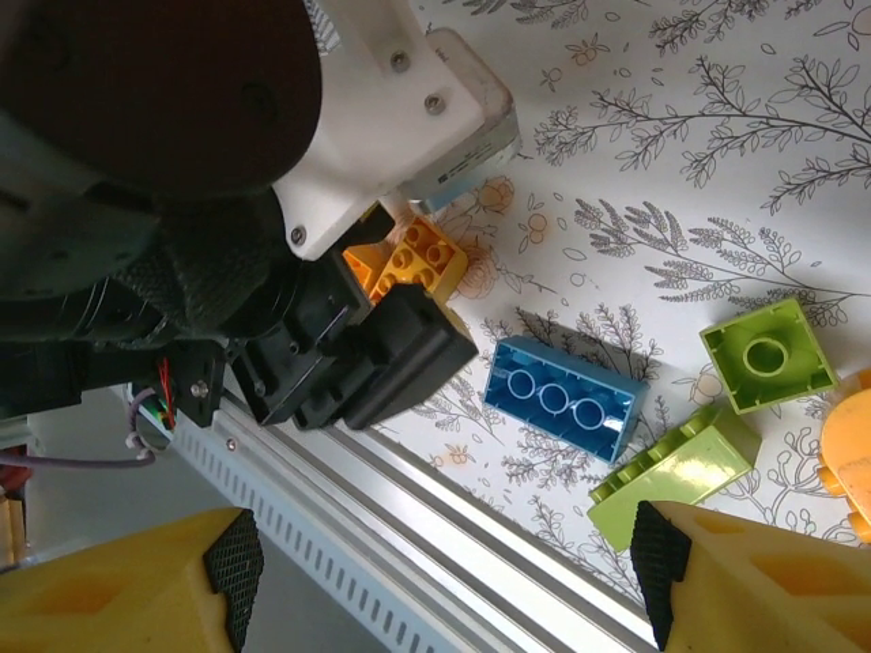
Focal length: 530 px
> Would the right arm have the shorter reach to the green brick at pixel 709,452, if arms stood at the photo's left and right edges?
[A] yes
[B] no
A
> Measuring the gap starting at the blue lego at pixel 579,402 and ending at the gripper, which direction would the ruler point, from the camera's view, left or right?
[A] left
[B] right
A
